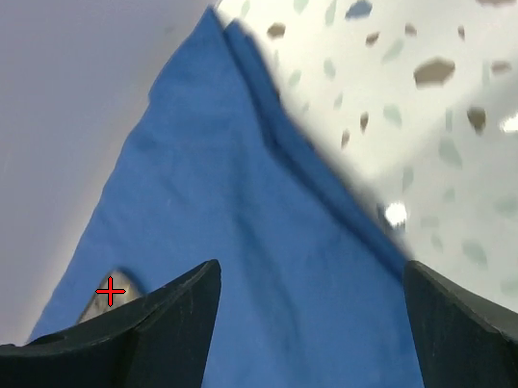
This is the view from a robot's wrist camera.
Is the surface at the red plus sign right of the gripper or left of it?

left

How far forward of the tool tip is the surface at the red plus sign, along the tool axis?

roughly 0.138 meters

